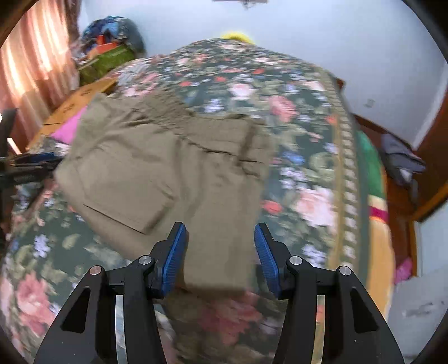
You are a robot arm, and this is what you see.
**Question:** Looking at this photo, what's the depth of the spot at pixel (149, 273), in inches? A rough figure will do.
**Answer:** 3

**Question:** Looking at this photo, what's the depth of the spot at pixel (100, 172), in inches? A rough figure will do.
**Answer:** 6

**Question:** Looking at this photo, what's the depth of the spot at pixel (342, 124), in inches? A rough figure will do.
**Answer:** 9

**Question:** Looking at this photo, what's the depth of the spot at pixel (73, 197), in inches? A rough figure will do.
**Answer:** 6

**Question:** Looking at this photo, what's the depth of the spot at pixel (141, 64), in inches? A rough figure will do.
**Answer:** 29

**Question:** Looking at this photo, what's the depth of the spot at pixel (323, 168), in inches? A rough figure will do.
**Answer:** 8

